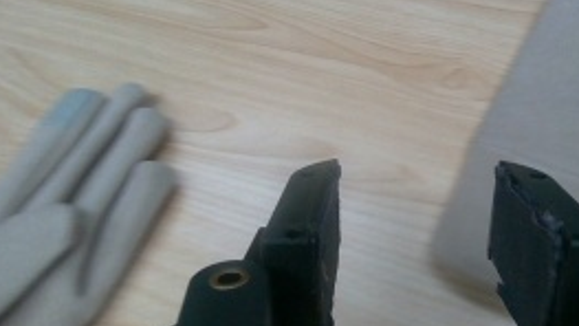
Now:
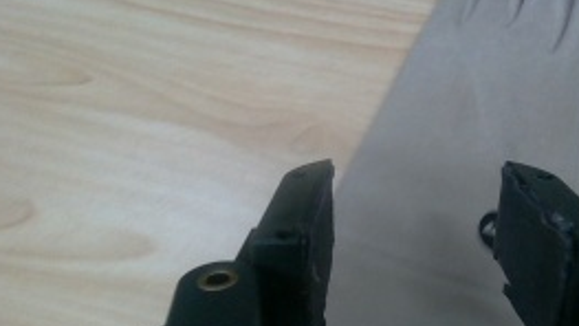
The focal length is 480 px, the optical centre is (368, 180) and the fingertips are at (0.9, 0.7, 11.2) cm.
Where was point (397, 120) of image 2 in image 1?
[537, 61]
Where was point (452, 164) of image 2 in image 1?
out of view
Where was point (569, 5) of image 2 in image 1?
out of view
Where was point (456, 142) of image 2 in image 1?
out of view
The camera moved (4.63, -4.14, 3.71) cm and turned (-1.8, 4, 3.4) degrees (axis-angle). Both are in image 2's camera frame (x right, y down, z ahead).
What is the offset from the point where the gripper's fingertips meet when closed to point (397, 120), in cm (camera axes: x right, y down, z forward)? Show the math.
Match in image 1: (537, 61)
Lens distortion: small
Corrected for the turn = (537, 61) rotated by (1.8, -4, -3.4) degrees = (494, 39)
Parallax in x = 494 − 397 = 97 px
Pixels from centre = 494 − 368 = 126 px
Depth = (focal length × move right − pixels from centre × move ahead) ÷ parallax = (480 × 4.63 − 126 × 3.71) ÷ 97 = (2222.4 − 467.46) ÷ 97 = 1754.94 ÷ 97 = 18.1 cm
Right of the camera = (x − centre x) × depth ÷ focal length = (397 − 368) × 18.1 ÷ 480 = 1.1 cm
Down from the camera = (y − centre y) × depth ÷ focal length = (120 − 180) × 18.1 ÷ 480 = -2.3 cm
From the fingertips = (right, down, depth) − fingertips = (1.1, -2.3, 18.1) − (0.9, 0.7, 11.2) = (0.2, -3.0, 6.9) cm
If I closed now, would that point be between the fingertips? no
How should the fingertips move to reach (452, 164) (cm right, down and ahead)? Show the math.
Match in image 1: out of view, so can't triangulate
Depth ≈ 16.8 cm
Right of the camera = (x − centre x) × depth ÷ focal length = (452 − 368) × 16.8 ÷ 480 = 2.9 cm
Down from the camera = (y − centre y) × depth ÷ focal length = (164 − 180) × 16.8 ÷ 480 = -0.6 cm
From the fingertips = (right, down, depth) − fingertips = (2.9, -0.6, 16.8) − (0.9, 0.7, 11.2) = (2.0, -1.3, 5.6) cm
If I closed now, would that point be between the fingertips? no
